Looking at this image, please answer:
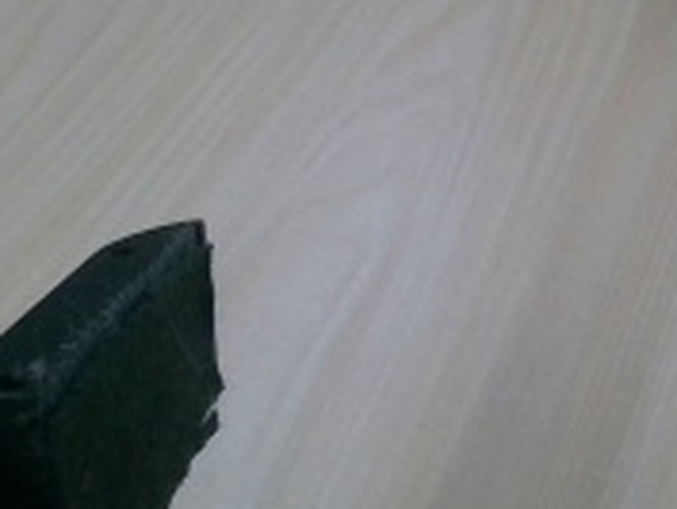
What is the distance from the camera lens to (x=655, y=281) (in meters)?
0.222

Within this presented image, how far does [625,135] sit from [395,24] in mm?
88

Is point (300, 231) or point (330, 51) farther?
point (330, 51)

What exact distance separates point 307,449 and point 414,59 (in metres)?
0.133

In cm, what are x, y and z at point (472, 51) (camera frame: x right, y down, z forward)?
(4.5, -6.8, 27.3)

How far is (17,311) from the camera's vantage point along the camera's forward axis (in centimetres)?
24.3

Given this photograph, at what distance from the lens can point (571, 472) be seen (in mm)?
200

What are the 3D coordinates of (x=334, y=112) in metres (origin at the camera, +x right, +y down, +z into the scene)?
(0.000, -0.045, 0.266)

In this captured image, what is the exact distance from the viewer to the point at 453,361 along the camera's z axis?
0.716 ft

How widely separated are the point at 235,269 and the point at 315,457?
0.060m

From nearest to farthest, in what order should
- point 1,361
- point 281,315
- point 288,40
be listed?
point 1,361 → point 281,315 → point 288,40

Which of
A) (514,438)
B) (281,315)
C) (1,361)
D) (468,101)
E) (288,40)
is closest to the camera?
(1,361)

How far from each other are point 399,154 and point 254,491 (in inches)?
4.18

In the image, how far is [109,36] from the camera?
0.295 metres

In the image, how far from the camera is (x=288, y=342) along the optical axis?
0.747 ft

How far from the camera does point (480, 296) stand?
0.745ft

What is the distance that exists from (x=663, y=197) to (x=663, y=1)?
8.4cm

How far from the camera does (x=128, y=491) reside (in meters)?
0.080

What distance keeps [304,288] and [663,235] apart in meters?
0.104

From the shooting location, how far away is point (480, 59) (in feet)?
0.888

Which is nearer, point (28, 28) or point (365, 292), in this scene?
point (365, 292)

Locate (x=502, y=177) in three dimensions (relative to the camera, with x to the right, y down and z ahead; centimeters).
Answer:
(5.0, -2.3, 24.5)

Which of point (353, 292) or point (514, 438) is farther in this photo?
point (353, 292)
